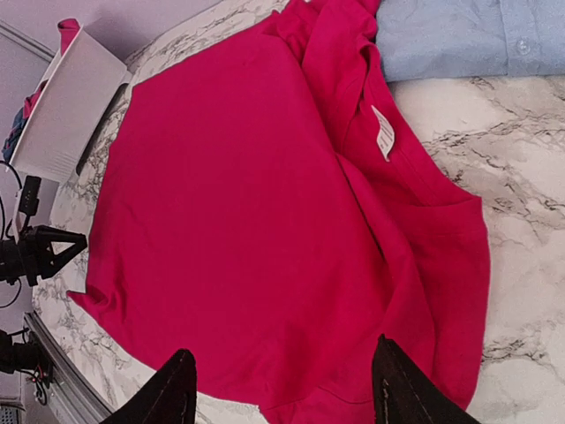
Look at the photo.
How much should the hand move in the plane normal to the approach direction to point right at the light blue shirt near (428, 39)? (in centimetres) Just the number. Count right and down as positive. (13, -13)
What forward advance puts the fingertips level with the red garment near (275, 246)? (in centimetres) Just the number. 16
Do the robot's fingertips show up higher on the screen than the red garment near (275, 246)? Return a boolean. False
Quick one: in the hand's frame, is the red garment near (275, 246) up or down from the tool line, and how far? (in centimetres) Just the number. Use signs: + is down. 5
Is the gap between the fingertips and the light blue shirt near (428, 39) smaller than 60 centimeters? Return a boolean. True
